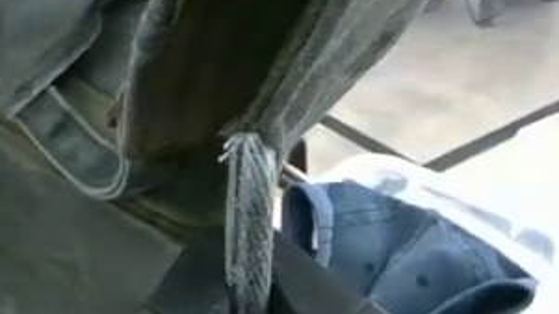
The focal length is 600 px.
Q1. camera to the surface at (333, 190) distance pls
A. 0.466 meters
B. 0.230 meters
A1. A.

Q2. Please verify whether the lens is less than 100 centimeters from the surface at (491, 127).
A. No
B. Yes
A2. A.

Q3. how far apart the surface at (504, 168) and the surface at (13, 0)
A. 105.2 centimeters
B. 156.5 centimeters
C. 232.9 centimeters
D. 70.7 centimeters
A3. C.

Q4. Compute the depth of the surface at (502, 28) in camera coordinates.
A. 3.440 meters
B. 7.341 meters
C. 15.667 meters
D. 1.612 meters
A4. A.

